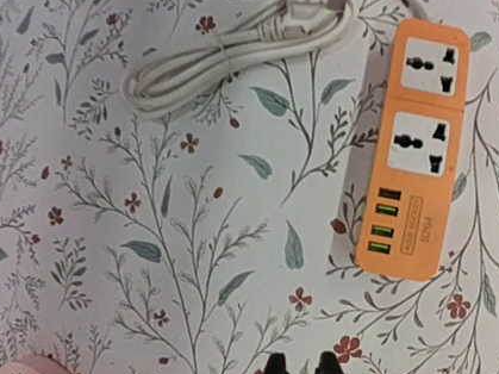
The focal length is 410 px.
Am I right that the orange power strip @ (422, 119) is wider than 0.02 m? yes
